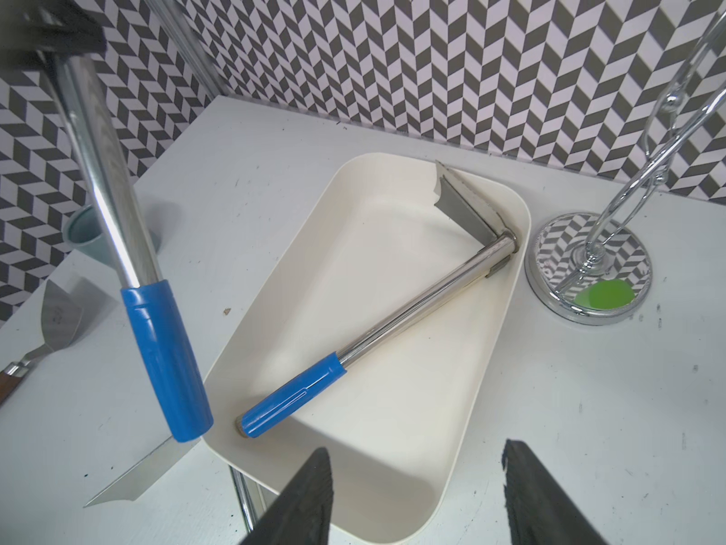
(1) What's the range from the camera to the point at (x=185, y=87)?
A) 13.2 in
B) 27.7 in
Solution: B
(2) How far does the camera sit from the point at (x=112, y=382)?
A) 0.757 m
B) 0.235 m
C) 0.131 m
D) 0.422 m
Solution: D
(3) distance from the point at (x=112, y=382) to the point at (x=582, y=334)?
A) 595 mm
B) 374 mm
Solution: A
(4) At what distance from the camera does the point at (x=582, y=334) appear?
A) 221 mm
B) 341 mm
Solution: B
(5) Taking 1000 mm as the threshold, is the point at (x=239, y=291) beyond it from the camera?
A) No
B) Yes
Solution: A
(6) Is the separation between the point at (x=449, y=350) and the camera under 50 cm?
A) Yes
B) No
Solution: A
